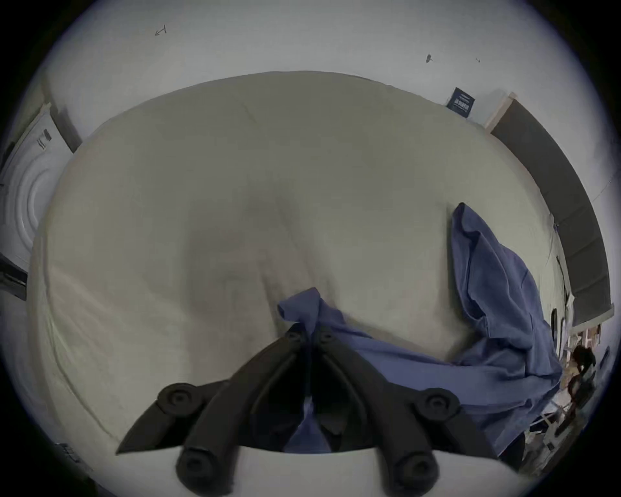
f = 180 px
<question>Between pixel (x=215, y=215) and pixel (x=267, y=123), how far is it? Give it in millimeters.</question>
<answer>177</answer>
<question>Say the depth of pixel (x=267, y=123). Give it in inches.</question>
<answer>9.2</answer>
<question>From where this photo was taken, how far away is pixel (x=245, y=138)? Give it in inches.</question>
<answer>8.4</answer>
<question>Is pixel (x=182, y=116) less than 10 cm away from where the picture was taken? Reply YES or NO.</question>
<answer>NO</answer>
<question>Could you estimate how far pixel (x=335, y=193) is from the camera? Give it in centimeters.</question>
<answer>18.9</answer>
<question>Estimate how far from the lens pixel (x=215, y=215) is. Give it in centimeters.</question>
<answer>16.3</answer>
